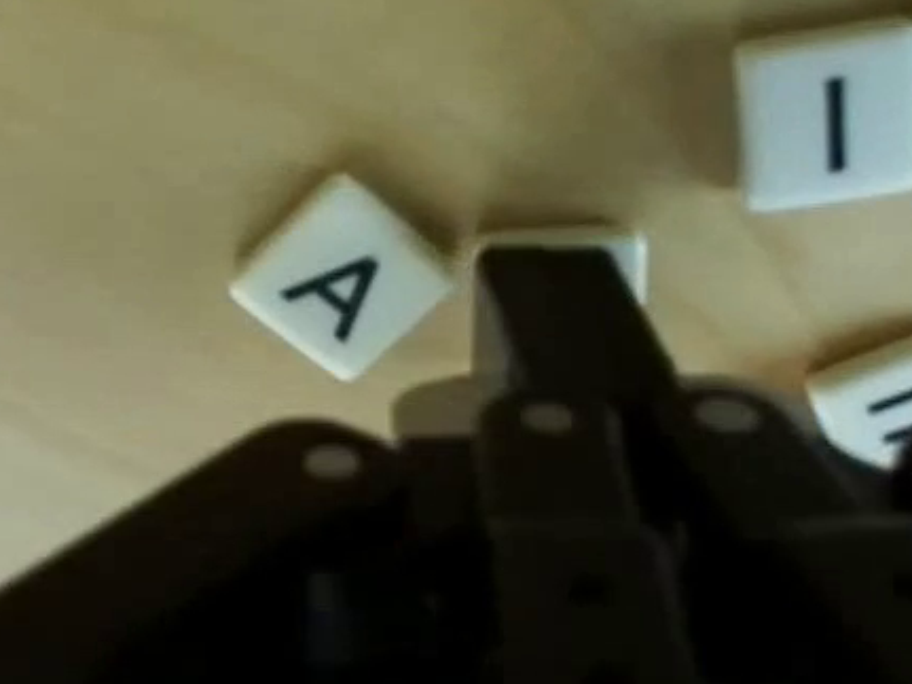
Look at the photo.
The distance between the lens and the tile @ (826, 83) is 16 cm.
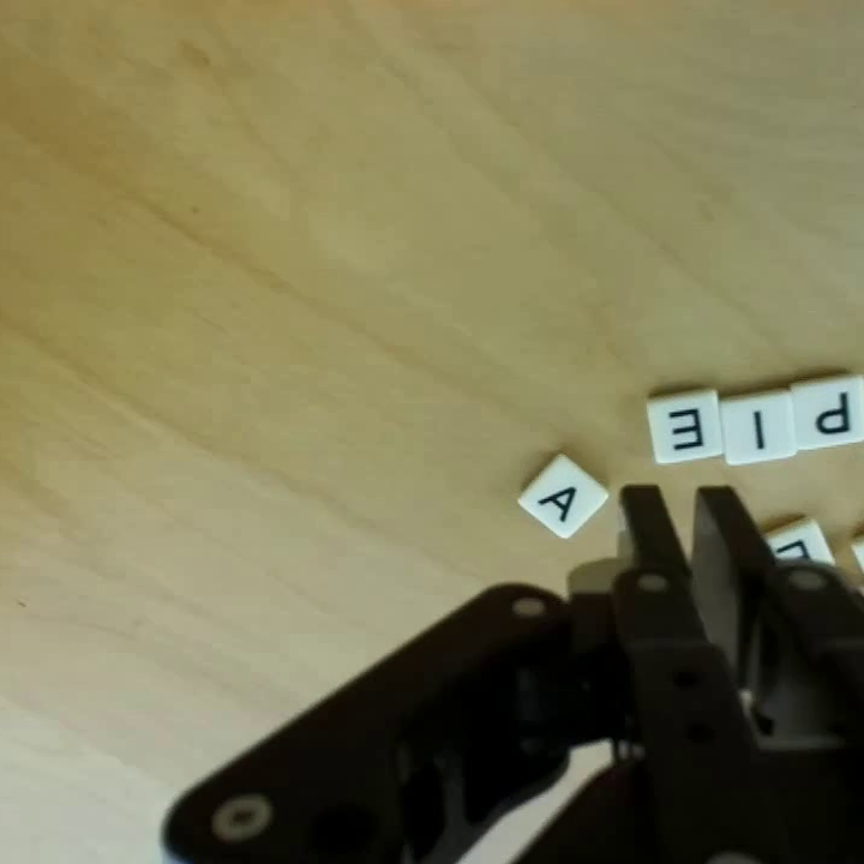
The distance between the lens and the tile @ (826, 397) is 23 cm.
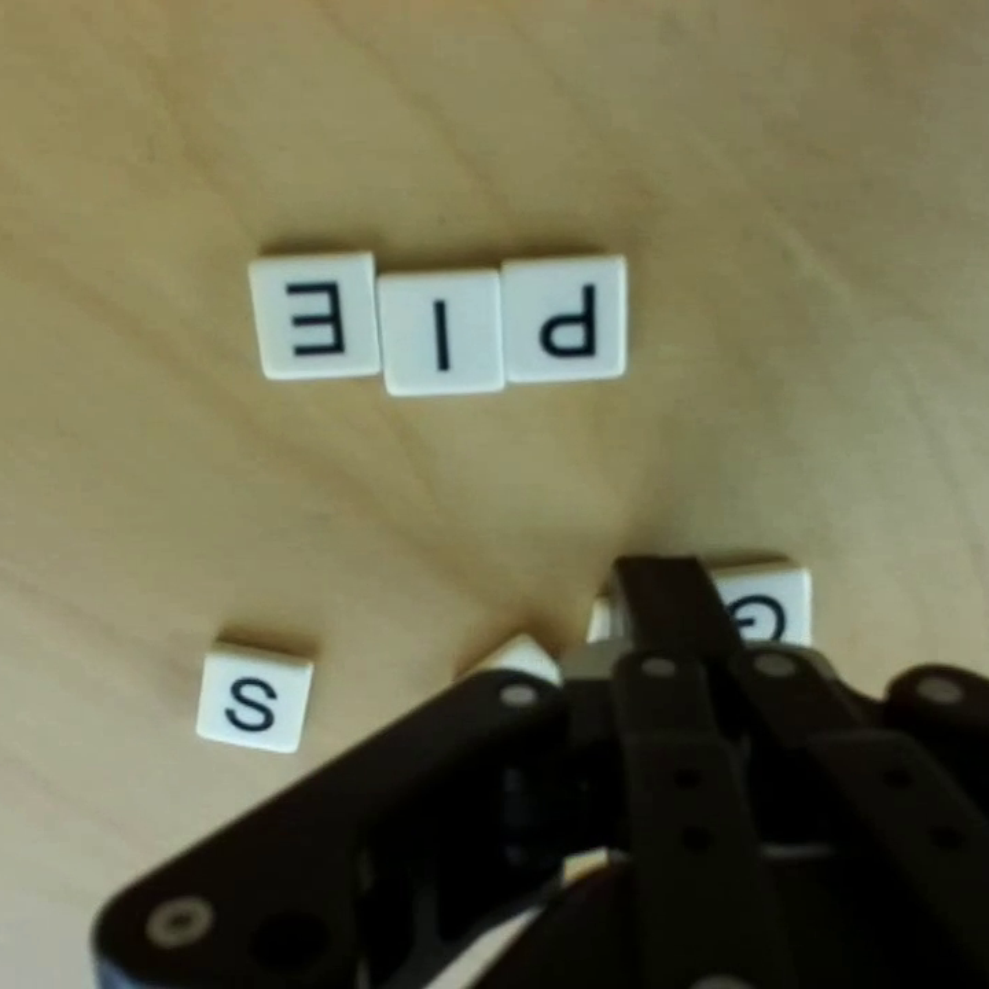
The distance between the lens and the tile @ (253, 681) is 18 cm.
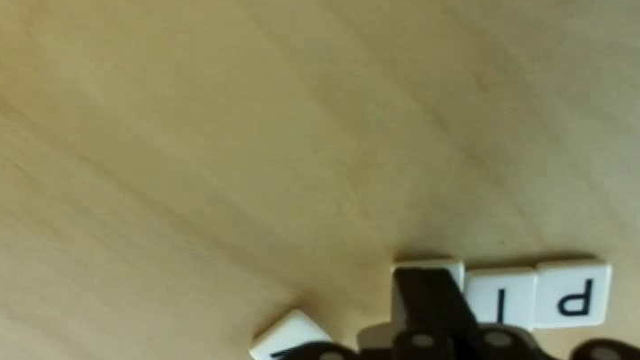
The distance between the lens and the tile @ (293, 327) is 18 cm.
